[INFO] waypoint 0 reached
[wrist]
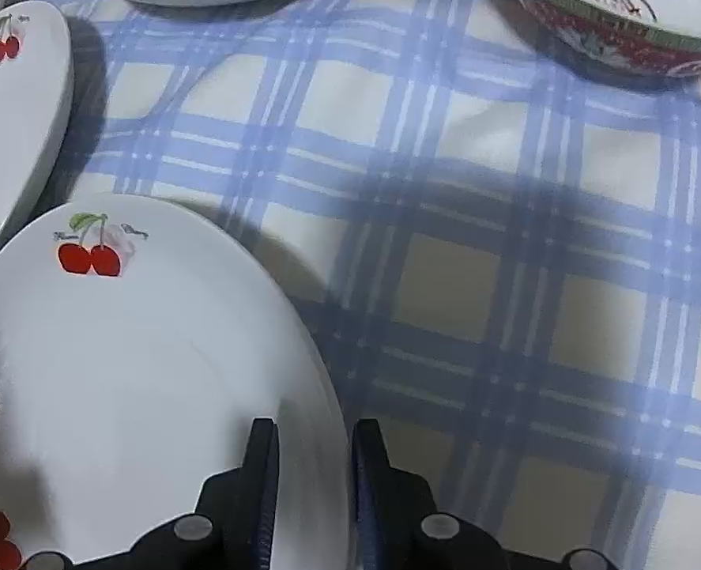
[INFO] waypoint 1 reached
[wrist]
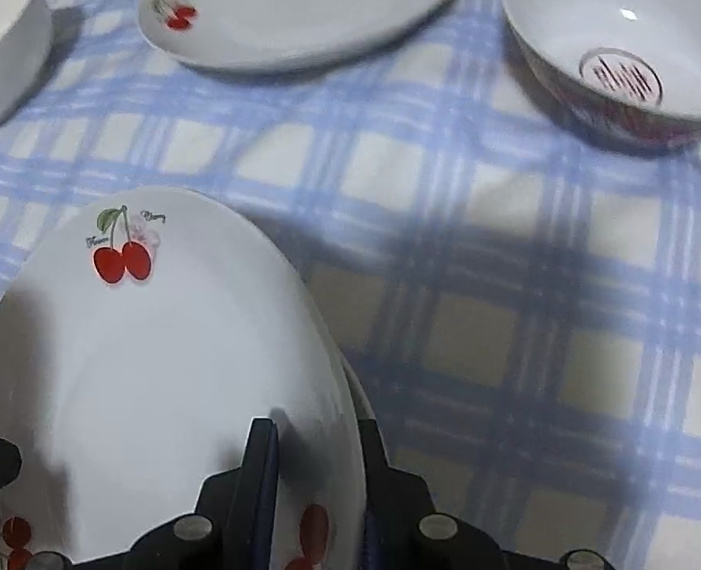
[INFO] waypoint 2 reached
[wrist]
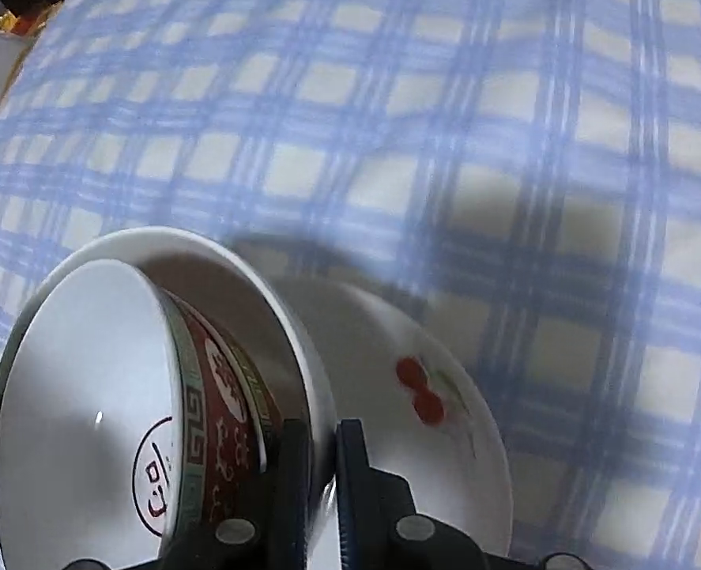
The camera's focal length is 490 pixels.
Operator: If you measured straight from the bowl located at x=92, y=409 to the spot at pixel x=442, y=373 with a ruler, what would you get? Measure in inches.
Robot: 5.0 inches
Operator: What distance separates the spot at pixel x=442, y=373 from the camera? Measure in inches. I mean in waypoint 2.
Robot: 6.7 inches
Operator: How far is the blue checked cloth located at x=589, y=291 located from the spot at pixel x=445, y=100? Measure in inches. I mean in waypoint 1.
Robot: 3.8 inches
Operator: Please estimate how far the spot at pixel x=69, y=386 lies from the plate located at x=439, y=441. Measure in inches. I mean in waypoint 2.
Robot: 5.3 inches
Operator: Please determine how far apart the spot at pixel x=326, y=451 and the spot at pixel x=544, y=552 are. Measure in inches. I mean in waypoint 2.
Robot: 4.8 inches
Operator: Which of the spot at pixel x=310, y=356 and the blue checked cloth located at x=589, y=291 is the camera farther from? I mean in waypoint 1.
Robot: The blue checked cloth located at x=589, y=291
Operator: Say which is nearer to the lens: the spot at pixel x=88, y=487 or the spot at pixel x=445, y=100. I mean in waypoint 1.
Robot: The spot at pixel x=88, y=487
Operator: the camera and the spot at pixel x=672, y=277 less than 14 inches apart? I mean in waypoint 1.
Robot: Yes
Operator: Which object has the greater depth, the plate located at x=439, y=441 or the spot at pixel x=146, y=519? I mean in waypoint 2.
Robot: The plate located at x=439, y=441
